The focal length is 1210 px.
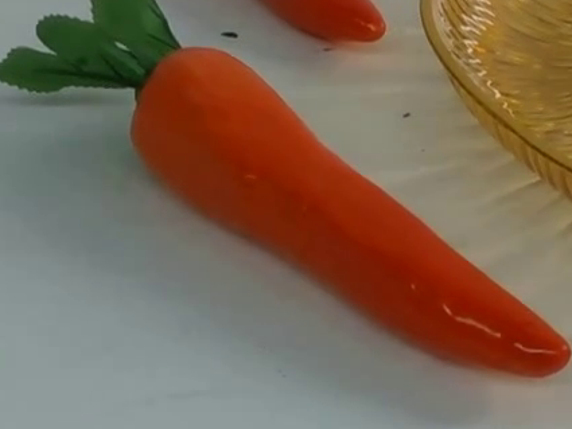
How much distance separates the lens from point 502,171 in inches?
14.53

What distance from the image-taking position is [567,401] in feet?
0.97

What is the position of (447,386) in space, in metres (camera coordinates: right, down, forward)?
(0.039, 0.042, 0.300)

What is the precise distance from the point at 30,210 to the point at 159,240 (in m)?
0.04

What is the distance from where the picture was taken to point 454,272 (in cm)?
30.2

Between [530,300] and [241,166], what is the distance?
0.08 m

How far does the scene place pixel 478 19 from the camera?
40.6cm

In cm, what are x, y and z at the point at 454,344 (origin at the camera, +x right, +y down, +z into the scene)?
(4.0, 3.2, 29.8)

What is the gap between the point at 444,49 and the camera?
1.208 ft

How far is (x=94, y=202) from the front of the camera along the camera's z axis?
1.185 feet

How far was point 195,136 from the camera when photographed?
338mm

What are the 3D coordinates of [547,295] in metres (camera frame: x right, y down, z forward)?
(0.068, 0.021, 0.326)

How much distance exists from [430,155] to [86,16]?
0.483 ft

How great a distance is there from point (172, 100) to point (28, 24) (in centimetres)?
12.5

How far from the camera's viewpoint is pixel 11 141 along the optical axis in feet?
1.27

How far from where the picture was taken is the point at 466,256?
33.7cm
